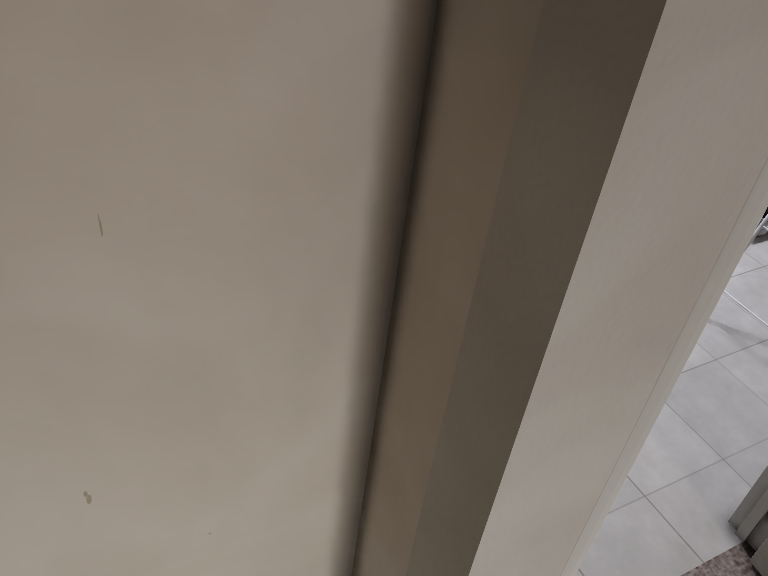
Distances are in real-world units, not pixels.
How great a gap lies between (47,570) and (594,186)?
86.3 cm

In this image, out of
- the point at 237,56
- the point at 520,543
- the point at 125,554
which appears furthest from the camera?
the point at 125,554

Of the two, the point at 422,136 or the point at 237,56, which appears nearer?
the point at 237,56

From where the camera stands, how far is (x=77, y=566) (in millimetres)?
1003

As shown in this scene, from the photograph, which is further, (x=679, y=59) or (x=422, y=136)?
(x=422, y=136)

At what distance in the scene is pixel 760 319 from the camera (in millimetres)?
2401

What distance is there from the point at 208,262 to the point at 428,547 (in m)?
0.543

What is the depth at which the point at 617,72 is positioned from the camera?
1.777ft

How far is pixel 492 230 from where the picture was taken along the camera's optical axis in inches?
28.79

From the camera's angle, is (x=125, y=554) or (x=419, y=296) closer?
(x=419, y=296)

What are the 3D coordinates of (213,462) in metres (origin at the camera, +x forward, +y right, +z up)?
(1.005, -0.234, -0.239)

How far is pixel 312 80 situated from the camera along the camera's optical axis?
28.11 inches

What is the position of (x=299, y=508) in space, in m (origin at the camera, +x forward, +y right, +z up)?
(1.181, -0.136, -0.355)

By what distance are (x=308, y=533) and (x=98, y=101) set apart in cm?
85.1

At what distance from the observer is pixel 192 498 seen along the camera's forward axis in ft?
3.385

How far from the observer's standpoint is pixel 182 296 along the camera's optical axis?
2.631 ft

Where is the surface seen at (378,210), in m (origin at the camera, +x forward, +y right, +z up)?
(0.861, -0.006, 0.091)

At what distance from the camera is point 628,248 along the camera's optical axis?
2.151 ft

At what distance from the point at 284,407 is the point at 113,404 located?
0.236m

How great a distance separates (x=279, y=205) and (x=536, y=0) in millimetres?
336

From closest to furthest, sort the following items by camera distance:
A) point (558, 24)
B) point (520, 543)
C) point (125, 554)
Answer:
point (558, 24) < point (520, 543) < point (125, 554)

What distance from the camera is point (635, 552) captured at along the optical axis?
182.2cm

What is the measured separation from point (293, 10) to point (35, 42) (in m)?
0.218
